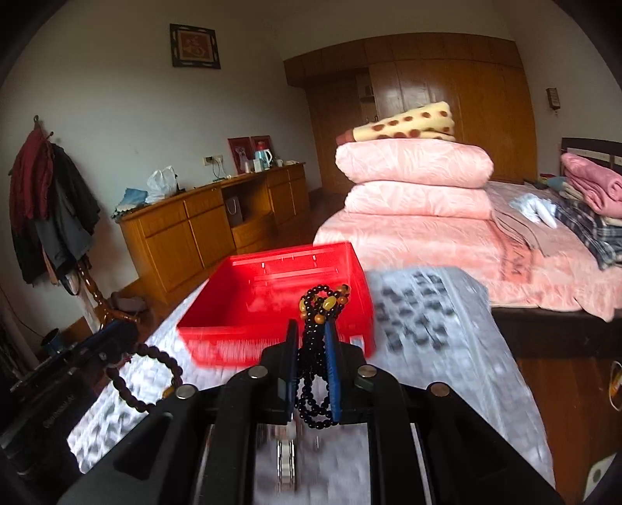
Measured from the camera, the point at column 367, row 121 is 10.3 feet away.
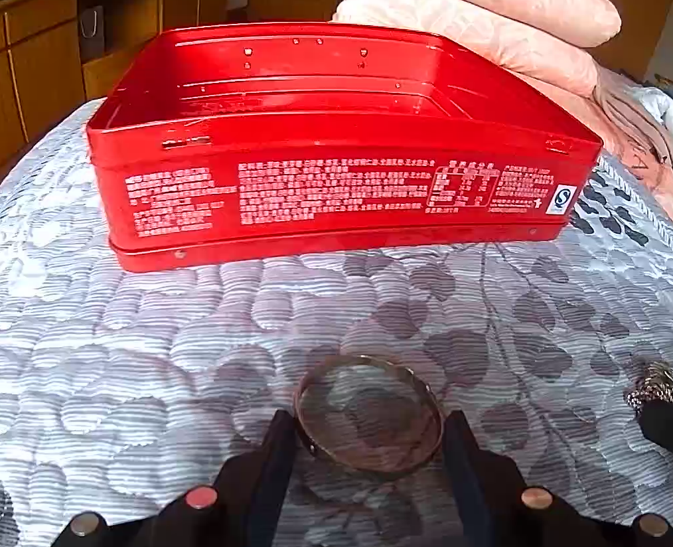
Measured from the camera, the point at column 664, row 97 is 2.5 feet away.
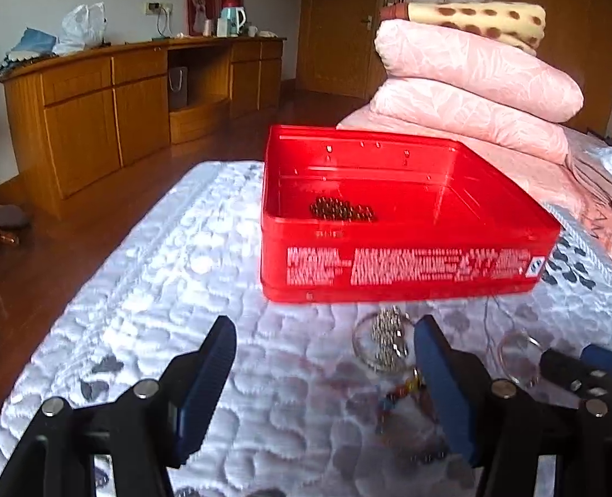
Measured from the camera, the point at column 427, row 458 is 0.5 feet away.
